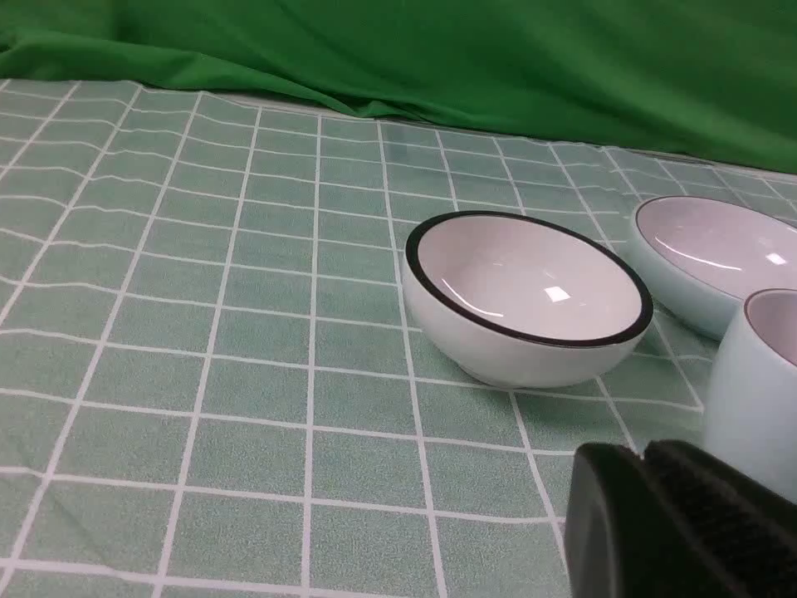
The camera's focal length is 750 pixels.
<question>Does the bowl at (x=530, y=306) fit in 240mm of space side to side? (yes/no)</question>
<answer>yes</answer>
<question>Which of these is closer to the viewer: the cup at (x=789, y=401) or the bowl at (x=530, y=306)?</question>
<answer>the cup</answer>
